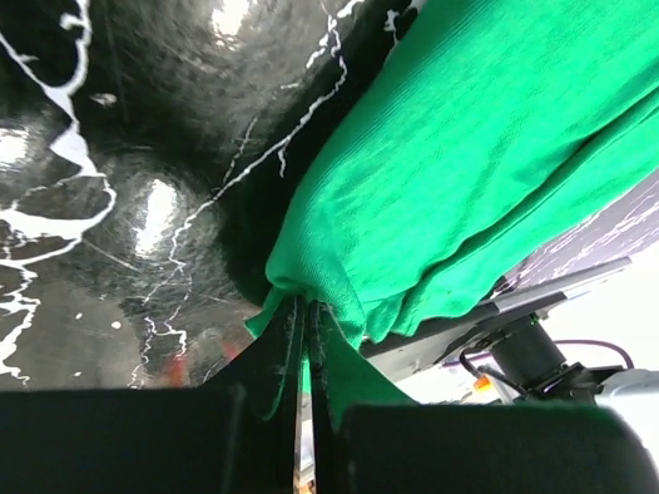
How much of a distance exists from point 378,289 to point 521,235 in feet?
0.29

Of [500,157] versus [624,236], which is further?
[624,236]

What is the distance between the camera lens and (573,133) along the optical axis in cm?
16.8

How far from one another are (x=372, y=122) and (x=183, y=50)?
0.151 feet

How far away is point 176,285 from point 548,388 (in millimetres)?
465

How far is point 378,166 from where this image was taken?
127 mm

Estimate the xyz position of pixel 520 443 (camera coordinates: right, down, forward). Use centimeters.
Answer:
(1.3, 1.3, 3.3)

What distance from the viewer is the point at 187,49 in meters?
0.08

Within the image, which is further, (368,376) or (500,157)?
(500,157)

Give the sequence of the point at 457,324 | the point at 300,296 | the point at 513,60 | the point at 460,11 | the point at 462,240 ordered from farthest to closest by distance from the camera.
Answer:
1. the point at 457,324
2. the point at 462,240
3. the point at 300,296
4. the point at 513,60
5. the point at 460,11

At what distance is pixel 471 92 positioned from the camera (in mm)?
120

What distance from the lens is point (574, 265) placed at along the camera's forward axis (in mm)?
475

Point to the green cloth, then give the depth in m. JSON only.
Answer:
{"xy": [475, 151], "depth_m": 0.148}

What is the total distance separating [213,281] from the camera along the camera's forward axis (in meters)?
0.15

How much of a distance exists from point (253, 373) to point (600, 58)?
0.414 feet

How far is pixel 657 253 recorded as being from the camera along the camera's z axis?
70.5 centimetres

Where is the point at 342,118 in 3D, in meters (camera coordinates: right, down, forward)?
(0.003, -0.030, 0.115)

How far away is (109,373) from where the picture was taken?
0.553 feet
